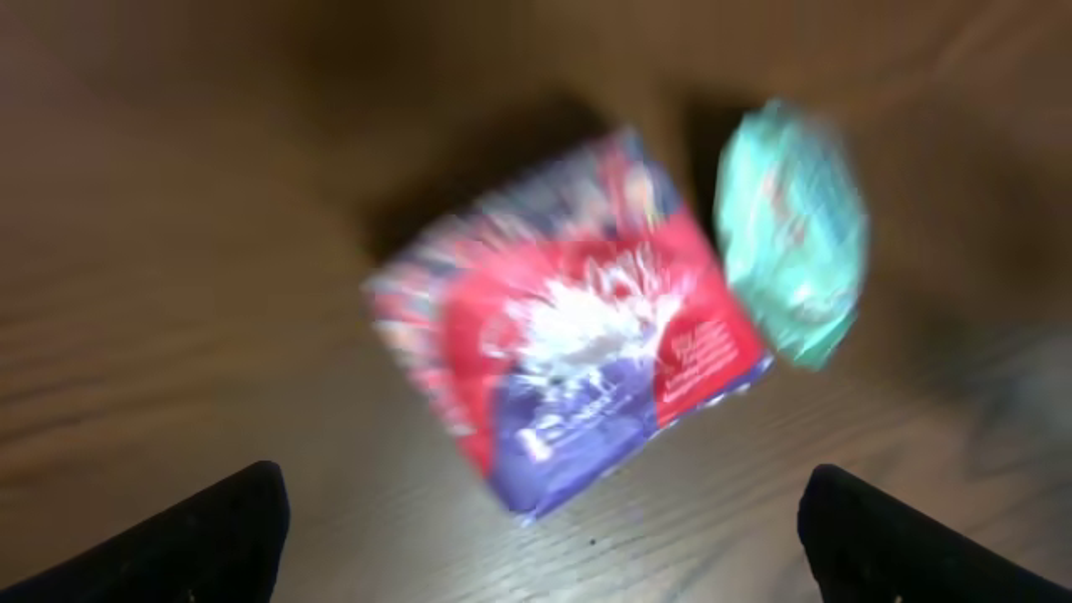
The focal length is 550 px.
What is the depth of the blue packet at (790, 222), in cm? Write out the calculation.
Physical size ≈ 13.0 cm
Endpoints: (765, 108), (822, 364)
Size in the image = √((822 - 765)² + (364 - 108)²) = 262 px
Distance from the camera = focal length · physical size / size in the image = 550 · 13.0 / 262 = 27.3 cm
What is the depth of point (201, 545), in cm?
7.8
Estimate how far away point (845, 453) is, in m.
0.316
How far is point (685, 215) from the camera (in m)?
0.248
